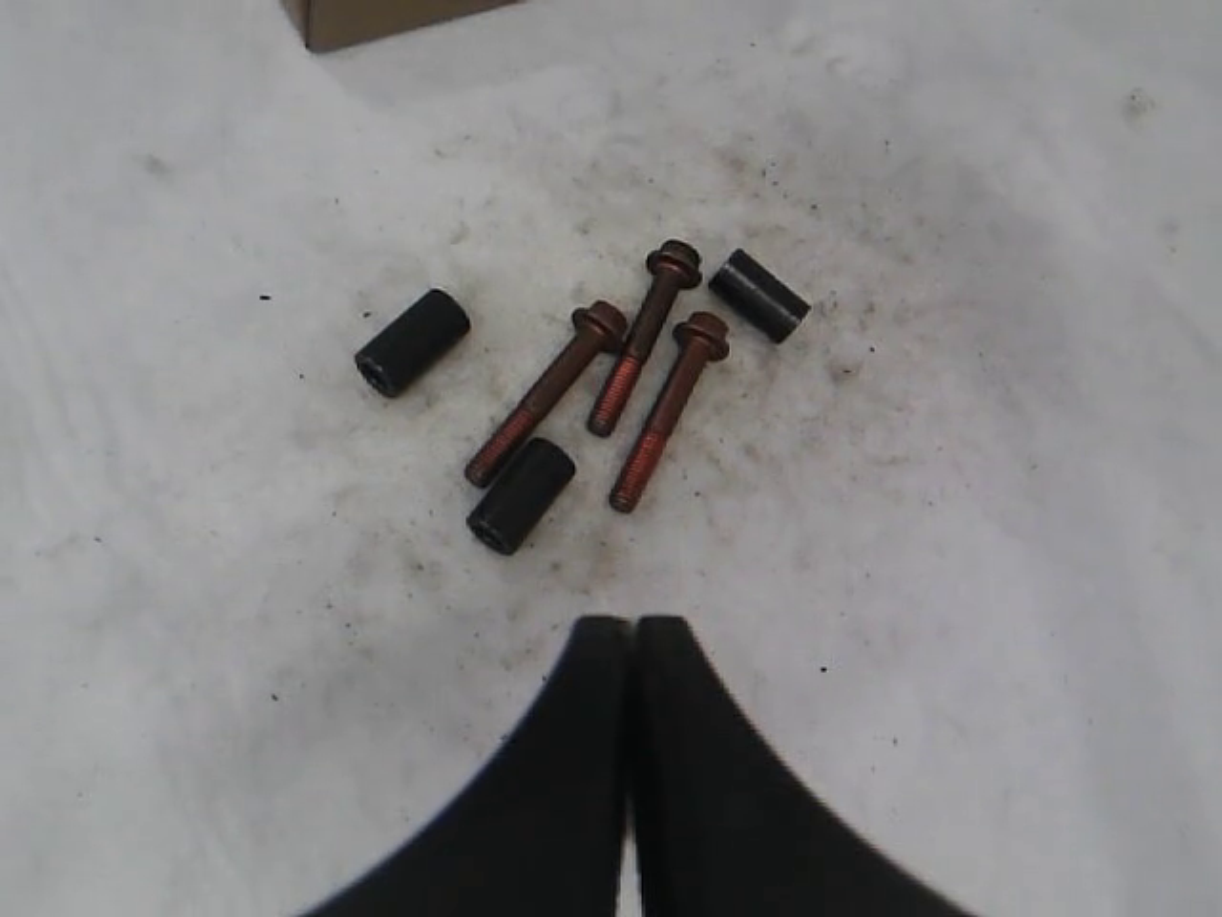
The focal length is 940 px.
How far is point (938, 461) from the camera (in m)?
0.34
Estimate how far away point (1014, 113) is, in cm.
41.1
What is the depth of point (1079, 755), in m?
0.32
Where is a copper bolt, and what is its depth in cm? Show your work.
Position in the image: (600, 325)
Endpoints: (468, 464), (617, 310)
Span in the image = sqrt((617 - 468)**2 + (464 - 310)**2) = 214 px
Physical span ~ 7.1 cm
Depth = focal length * physical span / span in the image = 940 * 7.1 / 214 = 31.2 cm
